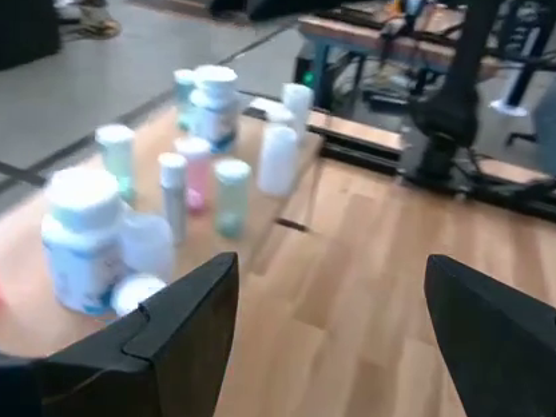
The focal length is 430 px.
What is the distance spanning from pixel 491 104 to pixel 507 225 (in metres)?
3.02

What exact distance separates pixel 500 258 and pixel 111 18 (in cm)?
434.0

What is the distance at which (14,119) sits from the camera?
2.43 meters

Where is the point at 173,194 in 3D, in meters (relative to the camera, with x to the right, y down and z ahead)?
(-0.075, -0.010, 0.318)

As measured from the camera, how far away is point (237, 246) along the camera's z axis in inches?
13.95

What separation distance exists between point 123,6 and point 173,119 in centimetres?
467.9

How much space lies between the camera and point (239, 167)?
1.090ft

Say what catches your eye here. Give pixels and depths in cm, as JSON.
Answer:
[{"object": "wide white jar", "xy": [84, 235], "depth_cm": 25.2}]

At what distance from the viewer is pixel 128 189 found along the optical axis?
38.7cm

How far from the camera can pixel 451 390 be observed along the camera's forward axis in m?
0.43

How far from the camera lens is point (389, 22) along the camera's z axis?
1747 mm

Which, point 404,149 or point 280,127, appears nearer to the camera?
point 280,127

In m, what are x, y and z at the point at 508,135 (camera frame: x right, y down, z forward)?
(1.582, -0.500, 2.864)

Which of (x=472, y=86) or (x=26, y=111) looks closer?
(x=472, y=86)

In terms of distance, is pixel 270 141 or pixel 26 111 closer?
pixel 270 141

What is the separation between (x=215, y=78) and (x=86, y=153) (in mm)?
2036

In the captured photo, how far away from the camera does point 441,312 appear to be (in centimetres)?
9.4

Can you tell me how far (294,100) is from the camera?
1.574 feet
